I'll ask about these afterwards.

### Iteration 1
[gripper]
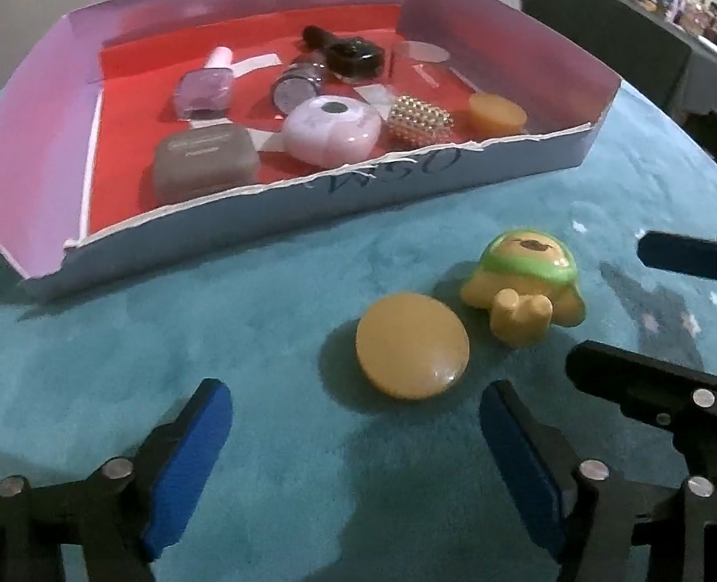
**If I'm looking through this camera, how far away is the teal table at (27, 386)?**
0.116m


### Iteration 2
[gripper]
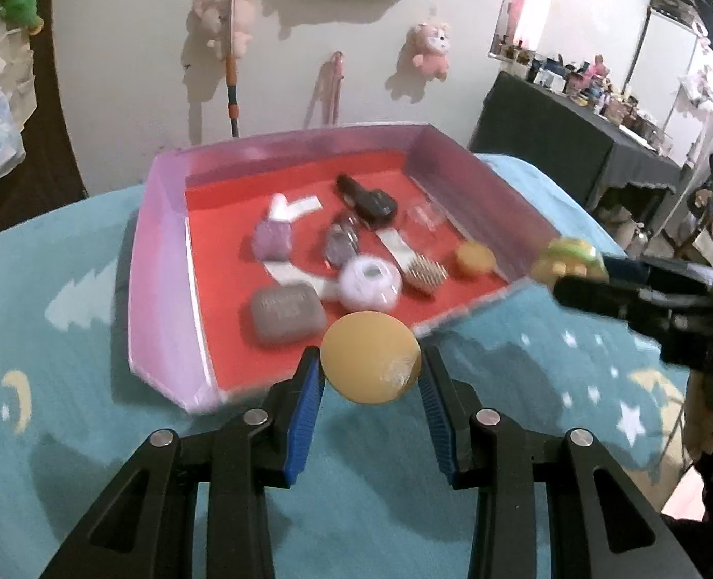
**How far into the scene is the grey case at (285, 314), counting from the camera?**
0.207m

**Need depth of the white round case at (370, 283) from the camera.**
0.228m


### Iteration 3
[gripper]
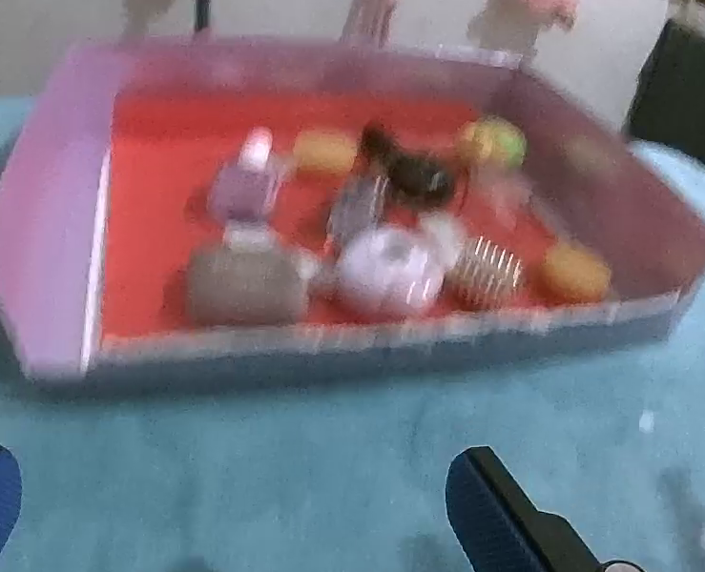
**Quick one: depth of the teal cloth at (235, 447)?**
0.199m

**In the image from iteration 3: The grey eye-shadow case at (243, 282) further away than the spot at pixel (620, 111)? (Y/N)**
N

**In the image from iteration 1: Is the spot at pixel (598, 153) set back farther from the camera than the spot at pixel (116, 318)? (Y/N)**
Y

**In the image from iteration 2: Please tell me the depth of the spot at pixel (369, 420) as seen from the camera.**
0.191m

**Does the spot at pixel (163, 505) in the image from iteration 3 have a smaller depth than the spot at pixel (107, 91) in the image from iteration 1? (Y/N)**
Y

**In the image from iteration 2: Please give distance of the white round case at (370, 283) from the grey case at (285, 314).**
0.063m

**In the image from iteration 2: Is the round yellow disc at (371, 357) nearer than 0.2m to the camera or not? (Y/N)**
Y

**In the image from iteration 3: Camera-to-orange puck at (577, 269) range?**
0.292m

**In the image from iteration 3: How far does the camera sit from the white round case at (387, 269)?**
0.249m

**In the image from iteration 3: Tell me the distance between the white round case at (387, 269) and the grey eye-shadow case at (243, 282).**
0.061m

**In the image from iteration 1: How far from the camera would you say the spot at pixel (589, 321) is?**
0.160m

